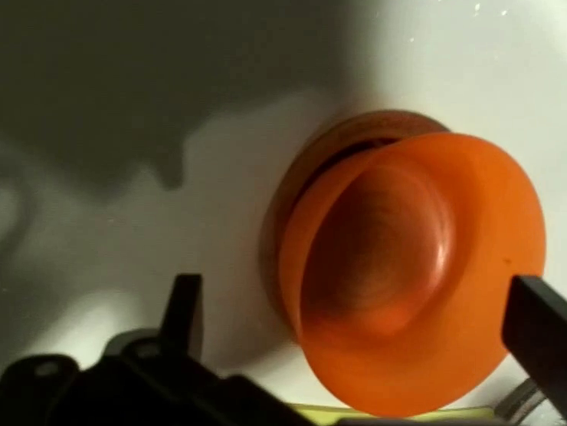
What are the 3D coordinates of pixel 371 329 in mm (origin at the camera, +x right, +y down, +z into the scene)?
(41, 55, 267)

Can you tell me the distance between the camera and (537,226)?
252 millimetres

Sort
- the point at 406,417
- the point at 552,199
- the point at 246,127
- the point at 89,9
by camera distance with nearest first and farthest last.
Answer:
the point at 89,9, the point at 246,127, the point at 406,417, the point at 552,199

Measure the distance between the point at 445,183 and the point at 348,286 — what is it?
0.064 meters

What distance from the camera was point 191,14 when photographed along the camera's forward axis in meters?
0.191

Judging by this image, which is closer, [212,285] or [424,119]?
[212,285]

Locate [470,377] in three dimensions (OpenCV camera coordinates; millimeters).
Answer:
(81, 72, 250)

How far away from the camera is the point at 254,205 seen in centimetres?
22.5

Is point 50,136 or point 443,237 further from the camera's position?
point 443,237

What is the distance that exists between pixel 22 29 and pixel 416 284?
200 mm

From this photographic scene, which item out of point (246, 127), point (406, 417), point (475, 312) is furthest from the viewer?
point (475, 312)

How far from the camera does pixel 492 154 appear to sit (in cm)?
23.5

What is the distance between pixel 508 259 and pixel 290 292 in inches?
4.17

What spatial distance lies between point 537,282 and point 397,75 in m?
0.113

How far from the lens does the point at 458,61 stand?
0.246m

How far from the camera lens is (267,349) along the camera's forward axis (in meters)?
0.250

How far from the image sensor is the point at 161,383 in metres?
0.102

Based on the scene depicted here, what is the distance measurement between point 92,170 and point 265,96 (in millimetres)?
69

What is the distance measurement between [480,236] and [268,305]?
105 mm

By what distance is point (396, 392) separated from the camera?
245mm

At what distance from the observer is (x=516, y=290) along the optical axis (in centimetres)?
15.6

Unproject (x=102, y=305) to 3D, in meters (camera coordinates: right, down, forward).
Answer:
(-0.069, 0.035, 0.209)

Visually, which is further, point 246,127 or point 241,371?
point 241,371
